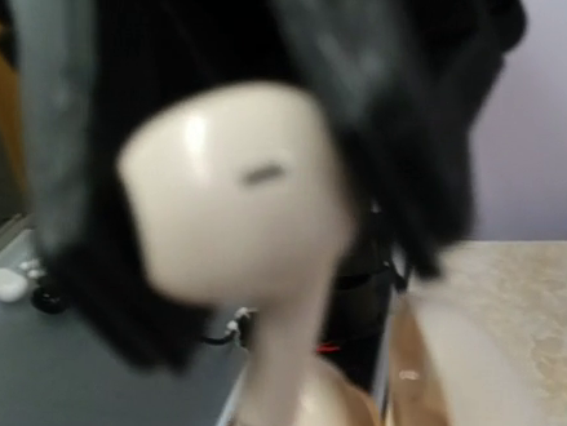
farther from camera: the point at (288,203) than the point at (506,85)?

No

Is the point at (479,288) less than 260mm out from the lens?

No

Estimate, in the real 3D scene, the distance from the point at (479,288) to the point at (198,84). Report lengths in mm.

Roughly 589mm

